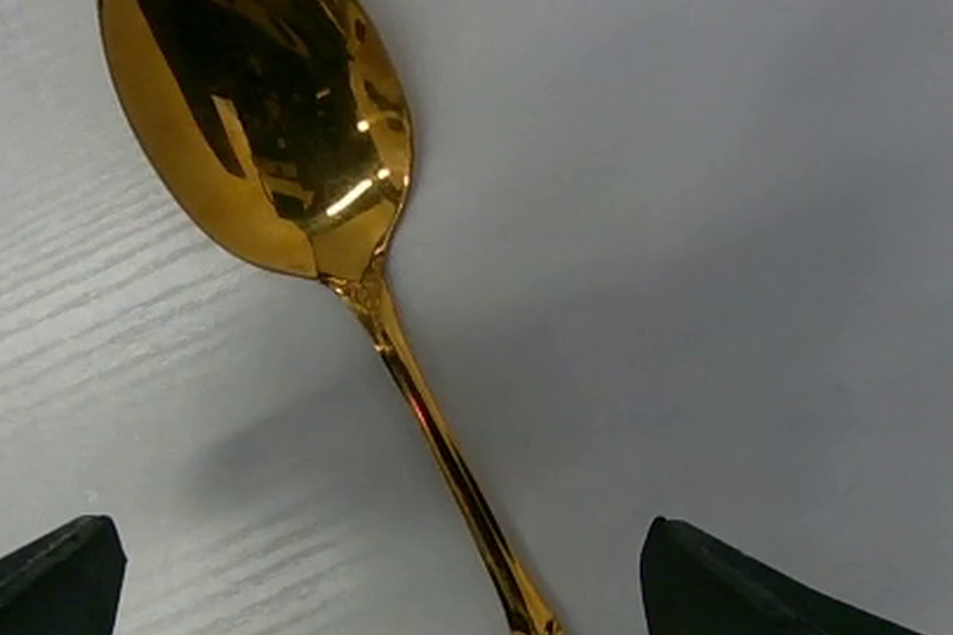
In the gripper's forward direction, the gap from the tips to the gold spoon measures 5 centimetres.
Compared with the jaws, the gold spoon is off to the left.
